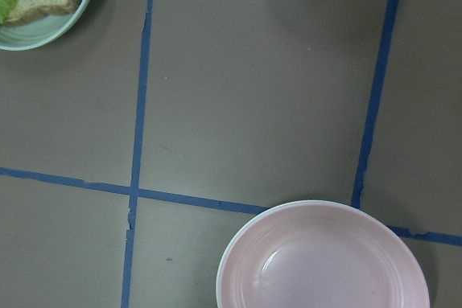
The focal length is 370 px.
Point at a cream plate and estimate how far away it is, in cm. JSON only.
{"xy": [311, 265], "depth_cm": 39.7}
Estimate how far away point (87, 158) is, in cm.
44.3
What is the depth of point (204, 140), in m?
0.409
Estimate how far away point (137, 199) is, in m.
0.436
